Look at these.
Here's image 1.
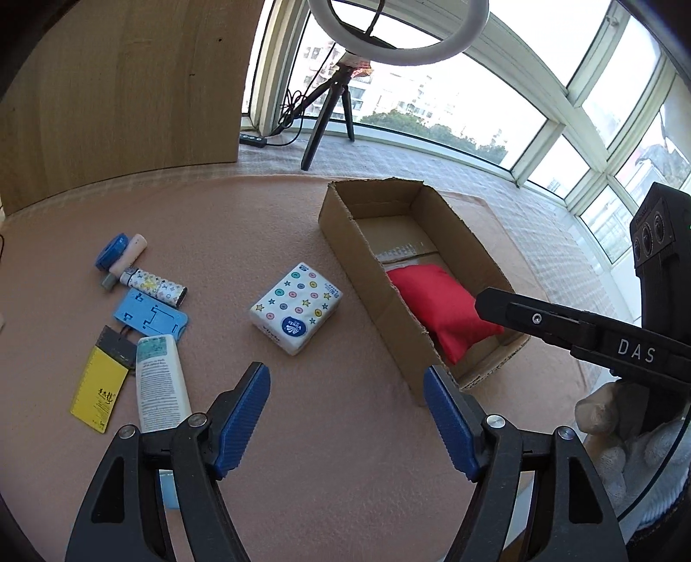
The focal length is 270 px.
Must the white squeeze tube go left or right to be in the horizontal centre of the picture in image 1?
right
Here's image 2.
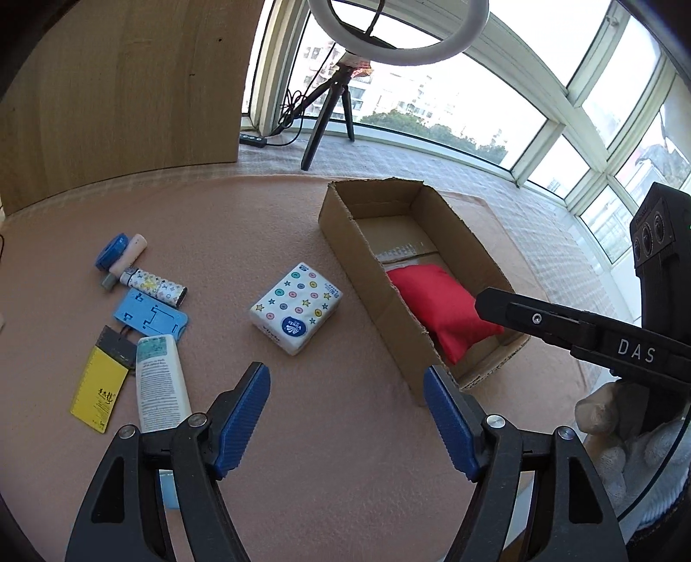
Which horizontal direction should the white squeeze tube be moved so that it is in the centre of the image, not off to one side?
right
